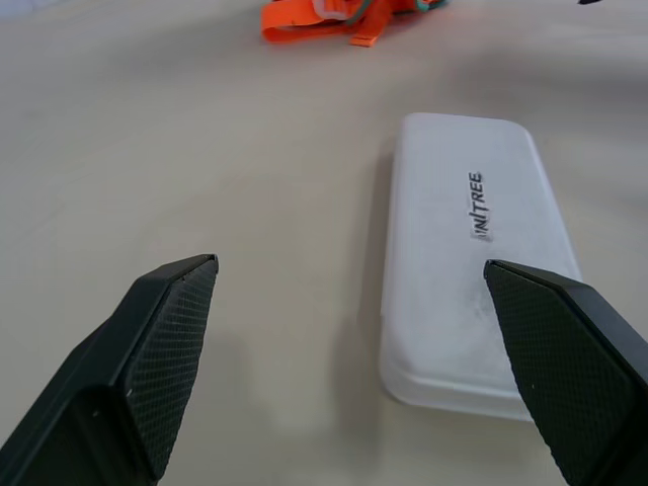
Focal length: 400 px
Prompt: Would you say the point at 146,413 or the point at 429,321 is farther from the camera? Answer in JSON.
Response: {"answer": "point at 429,321"}

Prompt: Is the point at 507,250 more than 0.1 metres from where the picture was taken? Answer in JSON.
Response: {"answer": true}

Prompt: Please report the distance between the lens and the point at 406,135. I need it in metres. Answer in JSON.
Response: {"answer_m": 0.206}

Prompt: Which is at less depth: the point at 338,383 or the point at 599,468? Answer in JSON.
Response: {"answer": "point at 599,468"}

